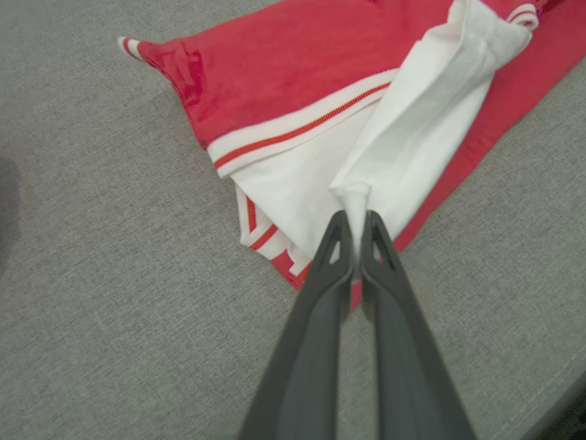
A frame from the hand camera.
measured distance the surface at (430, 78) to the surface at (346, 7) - 101 mm
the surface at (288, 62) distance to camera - 177 mm
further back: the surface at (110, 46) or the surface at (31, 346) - the surface at (110, 46)
